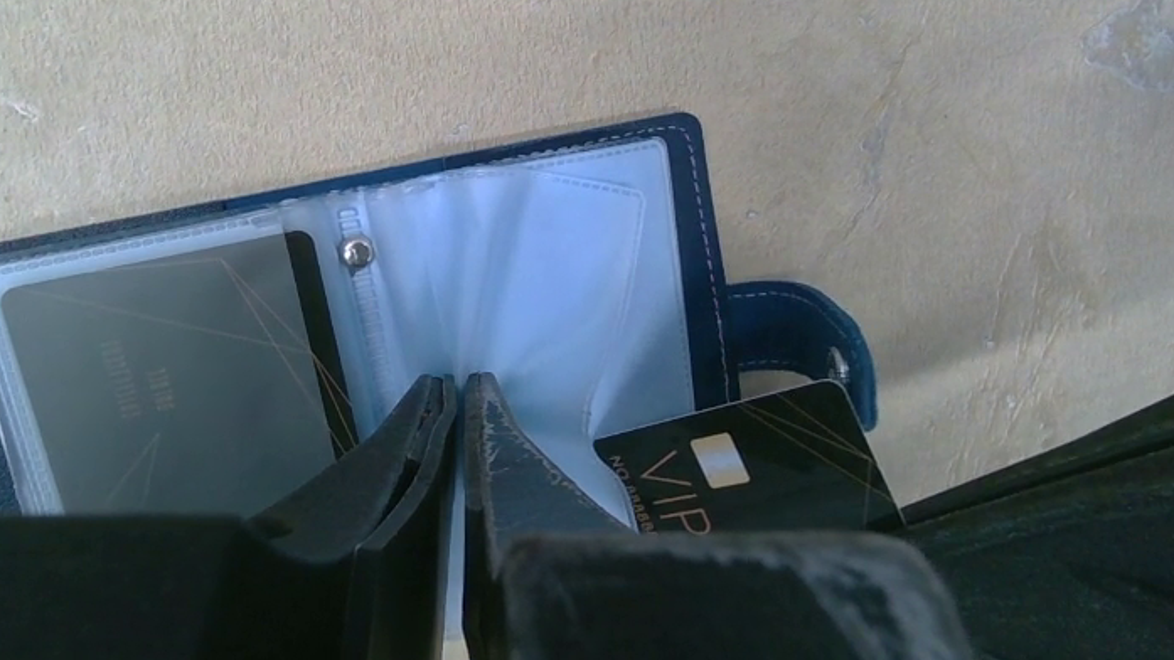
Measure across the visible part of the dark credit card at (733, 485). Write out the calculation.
Real size ≈ 4.5 cm
Endpoints: (633, 511), (870, 451)
Size in pixels = √((870 - 633)² + (511 - 451)²) = 244 px
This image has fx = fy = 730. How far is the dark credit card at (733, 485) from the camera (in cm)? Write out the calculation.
Depth = focal length · real size / size in pixels = 730 · 4.5 / 244 = 13.5 cm
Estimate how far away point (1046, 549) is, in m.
0.109
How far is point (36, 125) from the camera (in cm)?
13.4
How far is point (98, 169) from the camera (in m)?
0.137
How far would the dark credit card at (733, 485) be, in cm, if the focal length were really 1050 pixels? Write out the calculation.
Depth = focal length · real size / size in pixels = 1050 · 4.5 / 244 = 19.4 cm
